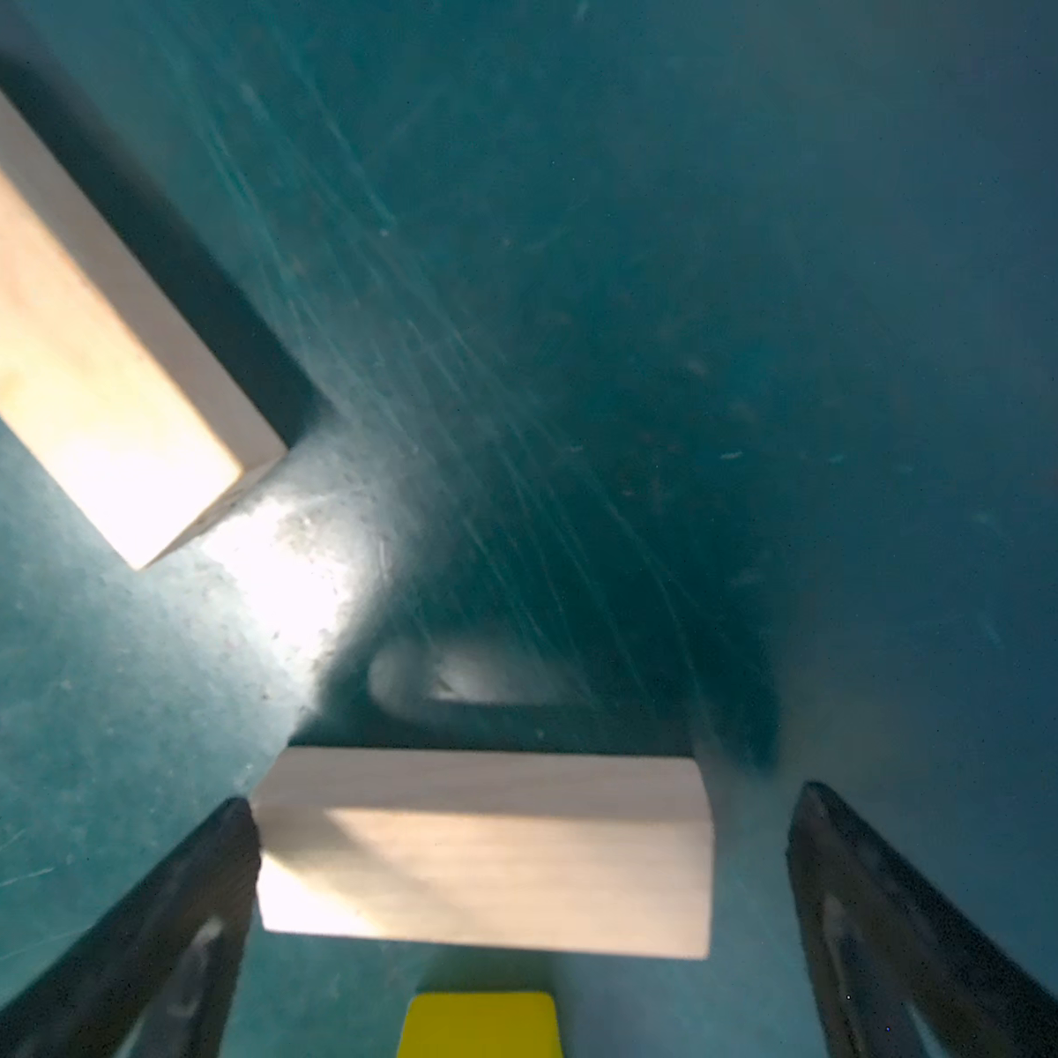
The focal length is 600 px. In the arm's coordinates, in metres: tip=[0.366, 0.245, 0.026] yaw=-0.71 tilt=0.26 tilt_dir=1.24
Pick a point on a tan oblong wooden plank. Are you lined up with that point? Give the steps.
Tan oblong wooden plank: pixel (484, 860)
Where the gripper would land: (502, 827)
Error right in the image ≈ -0.002 m
Error up in the image ≈ -0.003 m
Image right, in the arm's axes = (cos(yaw), sin(yaw)) = (cos(-0.71), sin(-0.71)) = (0.758, -0.652)
Image up, in the arm's axes = (-sin(yaw), cos(yaw)) = (0.652, 0.758)
Move = error right × image right + error up × image up = -0.002 × (0.758, -0.652) + (-0.003) × (0.652, 0.758) = (-0.003, -0.001) m
New position = tip + move = (0.366, 0.245) + (-0.003, -0.001) = (0.363, 0.244) m
Length of the move = √((-0.003)² + (-0.001)²) = 0.003 m
Lined up (within 0.02 m)? 0.003 < 0.02, so yes
